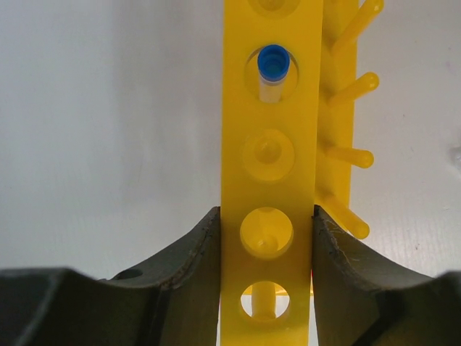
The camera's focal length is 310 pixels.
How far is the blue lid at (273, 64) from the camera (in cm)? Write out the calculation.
Real size: about 1.2 cm
Opposite edges: (273, 44), (273, 81)
Size in pixels = 81 - 44 = 37 px
Depth = focal length * real size / size in pixels = 310 * 1.2 / 37 = 10.1 cm
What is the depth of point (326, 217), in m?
0.123
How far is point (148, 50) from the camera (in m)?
0.207
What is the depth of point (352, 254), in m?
0.087
